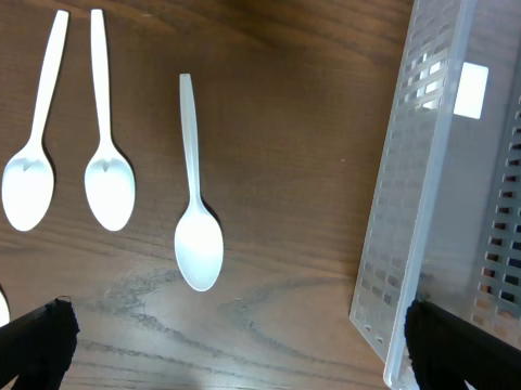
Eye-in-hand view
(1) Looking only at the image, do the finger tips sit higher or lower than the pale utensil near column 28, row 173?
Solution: In the image, the finger tips appear lower than the pale utensil near column 28, row 173.
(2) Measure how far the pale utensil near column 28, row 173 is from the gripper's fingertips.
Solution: It's 23.7 cm.
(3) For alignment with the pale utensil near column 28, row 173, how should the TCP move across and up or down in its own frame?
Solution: Move the gripper 15.8 cm left and 2.9 cm down.
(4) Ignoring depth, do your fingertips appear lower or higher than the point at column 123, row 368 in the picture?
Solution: In the picture, the fingertips appear higher than the point at column 123, row 368.
